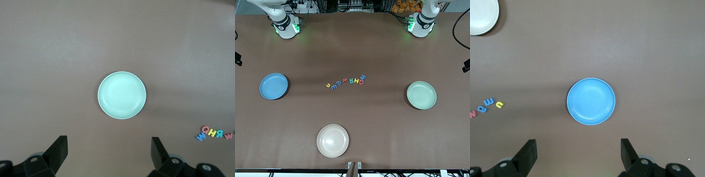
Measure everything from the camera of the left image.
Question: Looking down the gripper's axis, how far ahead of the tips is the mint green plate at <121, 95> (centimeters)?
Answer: 44.8 centimetres

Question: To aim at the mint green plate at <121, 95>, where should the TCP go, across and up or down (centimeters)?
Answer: right: 2.4 centimetres, then up: 0.1 centimetres

